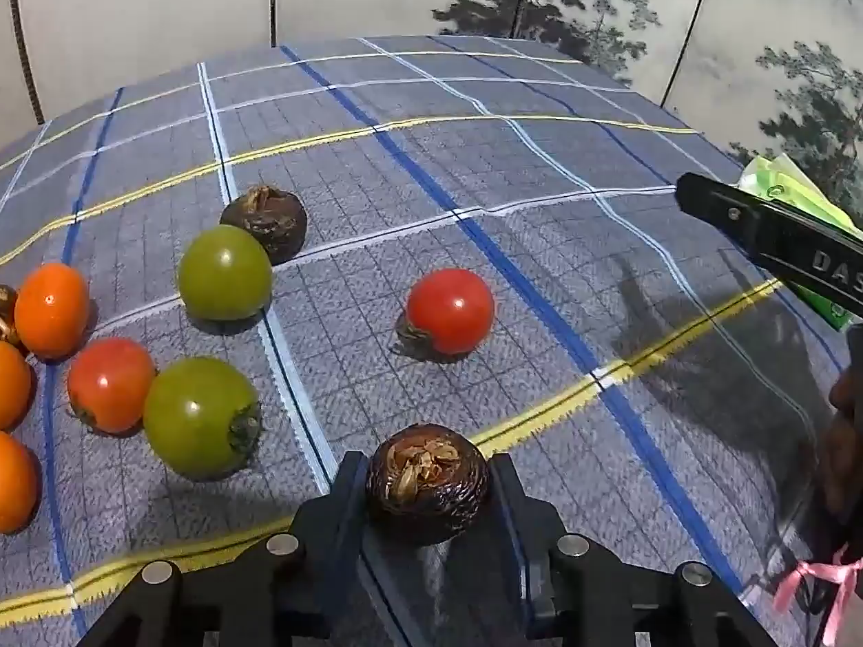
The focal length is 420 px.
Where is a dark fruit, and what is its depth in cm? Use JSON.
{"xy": [425, 477], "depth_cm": 10.3}
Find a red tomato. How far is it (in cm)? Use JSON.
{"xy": [452, 306], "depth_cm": 13.7}
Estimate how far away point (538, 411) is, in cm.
14.7
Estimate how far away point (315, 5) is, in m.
0.582
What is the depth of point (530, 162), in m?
0.257
